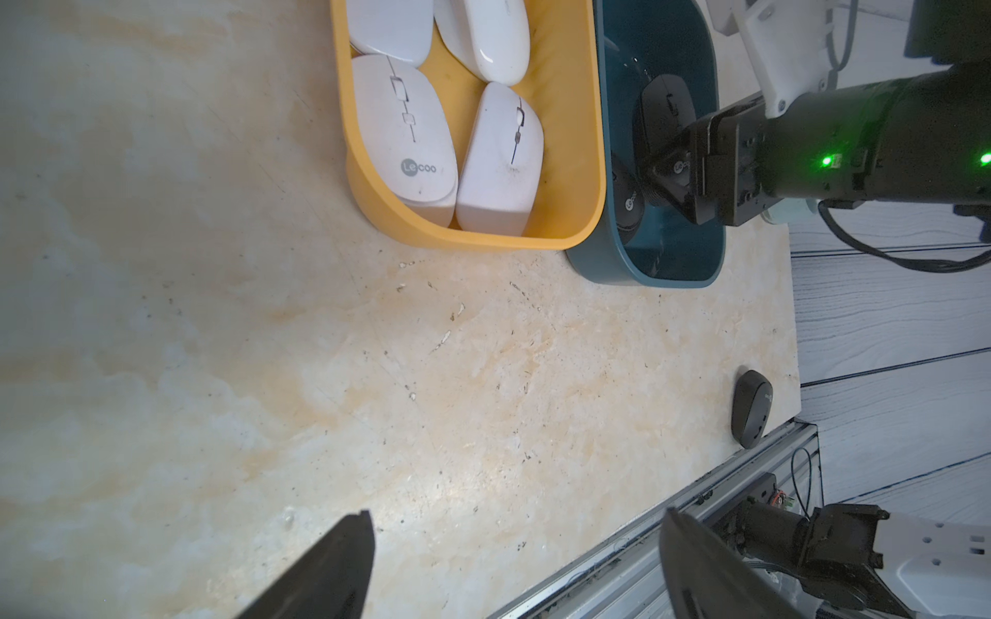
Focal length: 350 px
Q: Is the gripper's fingertip position short of the yellow box at pixel (559, 86) after moving 98 mm forward? Yes or no?
A: yes
Q: In which horizontal direction in the image should the gripper be moved to increase its clearance from the yellow box at pixel (559, 86)?
A: left
Q: the move from the white mouse at pixel (504, 160) to the yellow box at pixel (559, 86) in camera left/right, up/down, forward/back? A rough figure will do.
A: right by 40 mm, up by 58 mm and forward by 18 mm
